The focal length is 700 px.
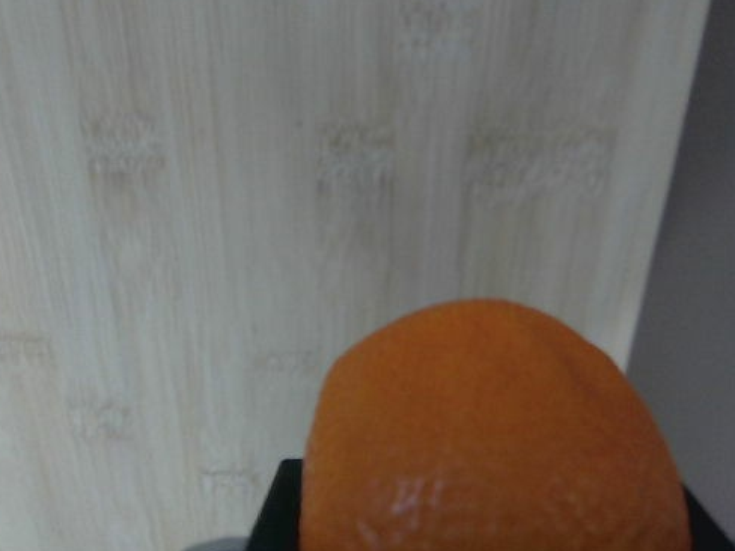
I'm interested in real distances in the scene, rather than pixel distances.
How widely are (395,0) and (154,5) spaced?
6.1cm

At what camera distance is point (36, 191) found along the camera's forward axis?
0.205 metres

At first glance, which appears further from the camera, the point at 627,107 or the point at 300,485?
the point at 627,107

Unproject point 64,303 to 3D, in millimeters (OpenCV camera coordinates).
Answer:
(-93, 8, 223)

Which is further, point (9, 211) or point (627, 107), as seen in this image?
point (9, 211)

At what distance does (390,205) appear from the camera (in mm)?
201

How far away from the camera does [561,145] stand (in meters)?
0.189

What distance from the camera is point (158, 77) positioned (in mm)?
186

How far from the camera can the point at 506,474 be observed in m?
0.107

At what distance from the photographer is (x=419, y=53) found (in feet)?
0.587

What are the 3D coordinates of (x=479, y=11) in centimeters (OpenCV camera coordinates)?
(2.8, -6.7, 17.3)

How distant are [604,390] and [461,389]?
27 millimetres

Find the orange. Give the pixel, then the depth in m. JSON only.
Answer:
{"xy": [490, 479], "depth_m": 0.107}

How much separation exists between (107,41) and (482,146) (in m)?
0.102

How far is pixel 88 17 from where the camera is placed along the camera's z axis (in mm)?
180

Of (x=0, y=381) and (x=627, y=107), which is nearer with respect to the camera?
(x=627, y=107)

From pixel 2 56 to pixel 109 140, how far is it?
0.033 meters

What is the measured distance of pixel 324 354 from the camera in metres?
0.229
